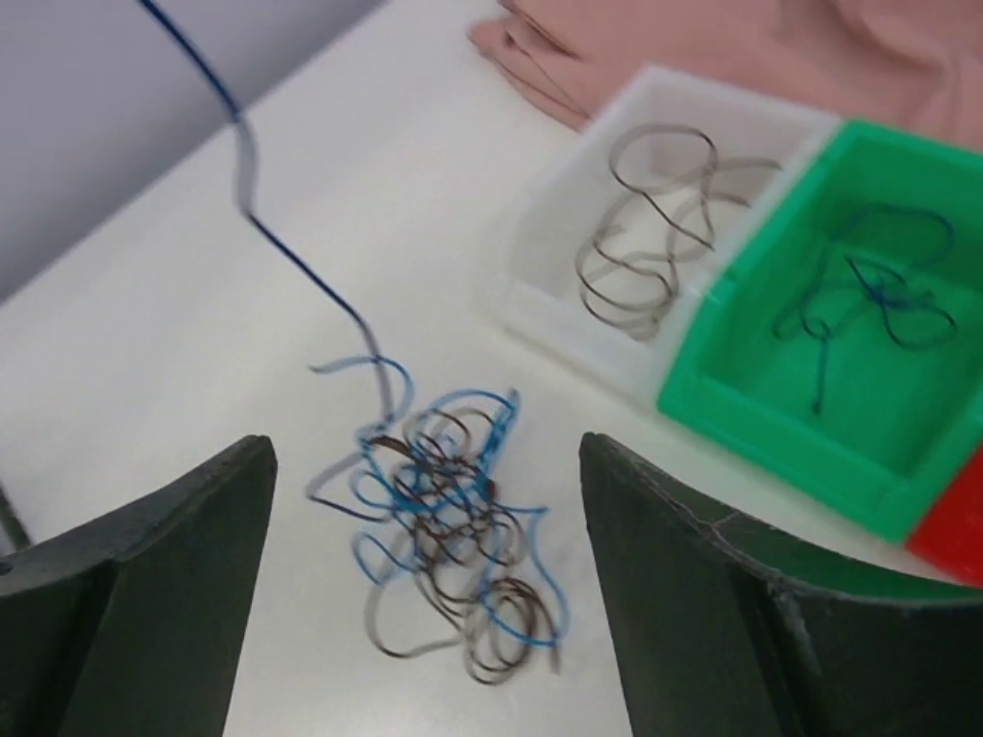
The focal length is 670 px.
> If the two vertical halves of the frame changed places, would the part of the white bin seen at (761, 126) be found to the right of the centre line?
no
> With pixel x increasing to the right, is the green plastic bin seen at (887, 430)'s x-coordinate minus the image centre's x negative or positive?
positive
